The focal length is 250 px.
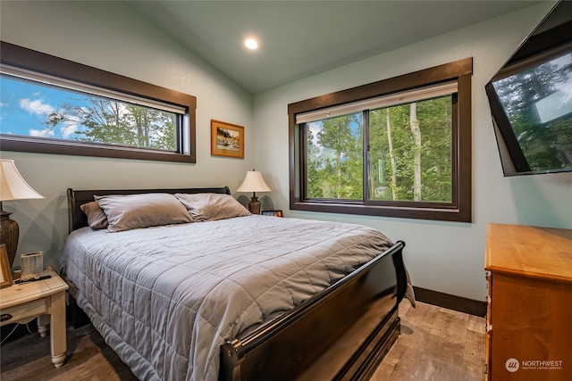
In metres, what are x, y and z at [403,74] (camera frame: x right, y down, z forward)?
(1.16, -1.14, 2.47)

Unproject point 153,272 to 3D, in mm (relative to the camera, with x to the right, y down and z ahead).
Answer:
(-564, 349, 1067)

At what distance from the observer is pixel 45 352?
1.69 m

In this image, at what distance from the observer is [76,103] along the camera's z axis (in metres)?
2.34

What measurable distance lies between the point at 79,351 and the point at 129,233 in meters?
0.81

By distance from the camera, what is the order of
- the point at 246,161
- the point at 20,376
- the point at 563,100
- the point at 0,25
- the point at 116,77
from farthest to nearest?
1. the point at 246,161
2. the point at 116,77
3. the point at 0,25
4. the point at 20,376
5. the point at 563,100

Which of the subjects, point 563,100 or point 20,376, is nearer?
point 563,100

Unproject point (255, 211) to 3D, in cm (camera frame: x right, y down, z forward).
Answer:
(-42, 29, 340)

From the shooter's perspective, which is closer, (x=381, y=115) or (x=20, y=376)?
(x=20, y=376)

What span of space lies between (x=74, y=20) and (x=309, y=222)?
2720mm

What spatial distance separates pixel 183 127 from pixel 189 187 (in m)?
0.76

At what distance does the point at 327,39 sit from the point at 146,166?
2.32 m

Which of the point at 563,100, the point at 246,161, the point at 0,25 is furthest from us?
the point at 246,161

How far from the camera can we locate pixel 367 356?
1463 mm

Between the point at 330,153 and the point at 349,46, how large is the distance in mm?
1197

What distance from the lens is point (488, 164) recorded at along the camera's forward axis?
2.06 m

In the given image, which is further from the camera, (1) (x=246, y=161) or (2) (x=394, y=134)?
(1) (x=246, y=161)

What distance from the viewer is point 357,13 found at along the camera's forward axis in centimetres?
222

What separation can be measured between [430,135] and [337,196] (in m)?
1.22

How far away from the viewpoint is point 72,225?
7.05ft

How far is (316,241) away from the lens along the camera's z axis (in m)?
1.47

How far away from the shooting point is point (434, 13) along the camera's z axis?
2.09 m

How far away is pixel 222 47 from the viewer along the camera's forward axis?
292 centimetres
